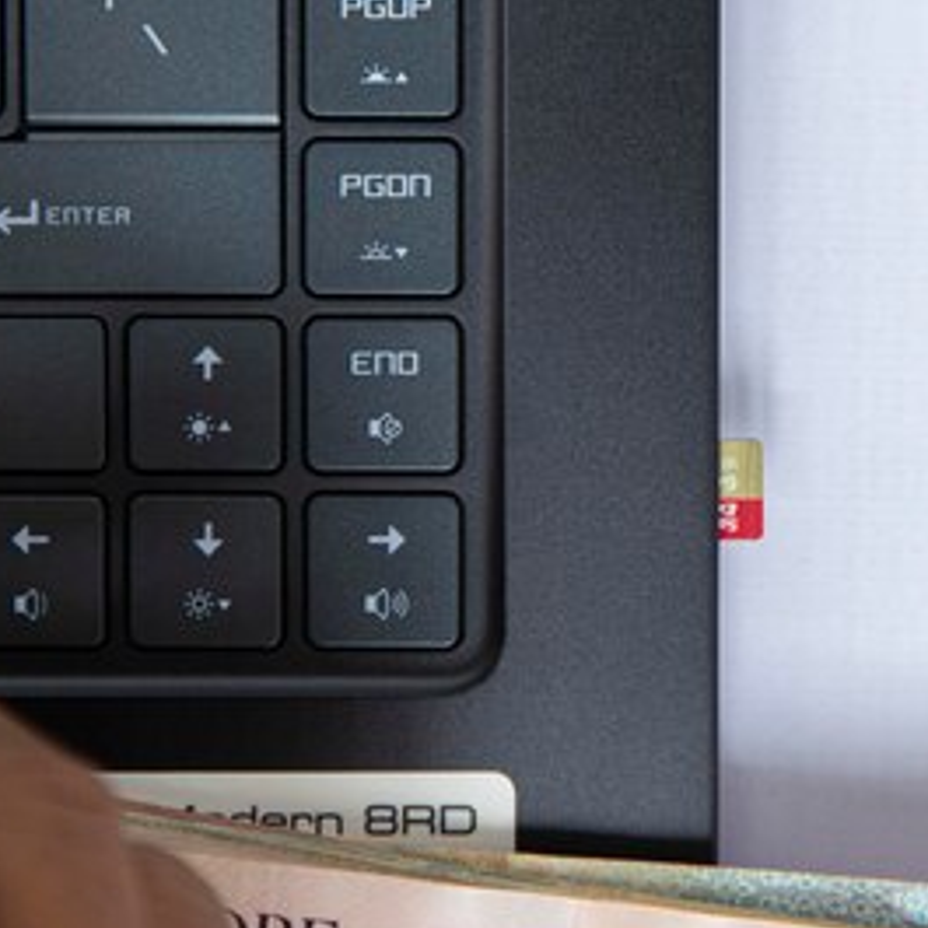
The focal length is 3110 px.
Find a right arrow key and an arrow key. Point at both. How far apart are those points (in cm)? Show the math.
Right arrow key: at (386, 572), depth ≈ 32.8 cm
Arrow key: at (29, 572), depth ≈ 32.8 cm
Gap in the image plane ≈ 3.8 cm
Depth gap = 32.8 - 32.8 = 0.0 cm
Straight-line distance = sqrt(gap in the image plane^2 + depth gap^2) = sqrt(3.8^2 + 0.0^2) = 3.8 cm
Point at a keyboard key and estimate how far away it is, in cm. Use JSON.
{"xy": [89, 218], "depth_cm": 32.7}
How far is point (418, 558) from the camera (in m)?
0.328
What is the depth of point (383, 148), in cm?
32.7
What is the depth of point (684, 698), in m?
0.332
